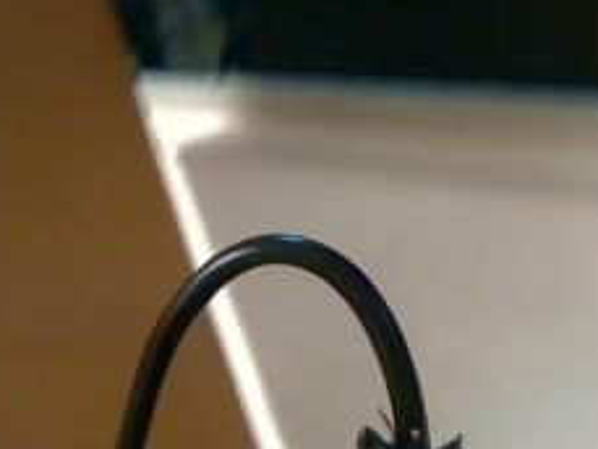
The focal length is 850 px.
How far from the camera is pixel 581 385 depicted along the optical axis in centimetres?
46.5

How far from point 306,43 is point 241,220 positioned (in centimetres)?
13.7

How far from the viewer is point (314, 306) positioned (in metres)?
0.586

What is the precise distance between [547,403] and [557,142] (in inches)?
6.48

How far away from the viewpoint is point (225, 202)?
58.4cm

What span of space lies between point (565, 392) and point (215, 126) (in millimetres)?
276

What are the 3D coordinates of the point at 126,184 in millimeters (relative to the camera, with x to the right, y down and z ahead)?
(-108, -27, 568)

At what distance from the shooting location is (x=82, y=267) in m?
0.549

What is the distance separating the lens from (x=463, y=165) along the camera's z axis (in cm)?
44.8

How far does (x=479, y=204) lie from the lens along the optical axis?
44.8 cm

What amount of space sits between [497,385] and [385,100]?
7.26 inches

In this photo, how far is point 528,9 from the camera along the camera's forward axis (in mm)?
502

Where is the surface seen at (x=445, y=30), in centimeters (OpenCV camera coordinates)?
(9.6, -12.7, 54.2)

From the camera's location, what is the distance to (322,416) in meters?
0.643

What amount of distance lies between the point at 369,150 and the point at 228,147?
109 millimetres

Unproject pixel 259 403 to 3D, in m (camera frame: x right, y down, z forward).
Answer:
(-0.028, 0.139, 0.678)

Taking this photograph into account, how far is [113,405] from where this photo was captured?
22.79 inches

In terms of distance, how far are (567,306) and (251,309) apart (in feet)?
0.847
